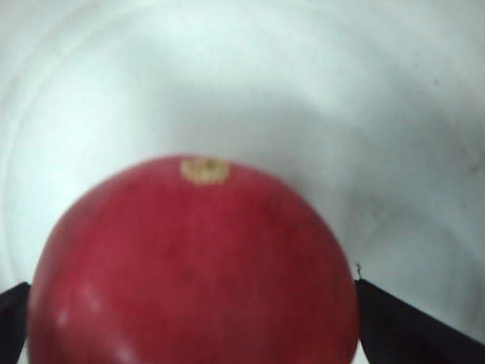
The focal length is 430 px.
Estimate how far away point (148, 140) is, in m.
0.140
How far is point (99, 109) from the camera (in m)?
0.142
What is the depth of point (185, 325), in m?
0.075
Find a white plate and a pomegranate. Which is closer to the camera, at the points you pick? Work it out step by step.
White plate: pixel (71, 79), depth ≈ 14.2 cm
Pomegranate: pixel (194, 290), depth ≈ 7.7 cm
Comparison: 7.7 < 14.2
Closer: pomegranate
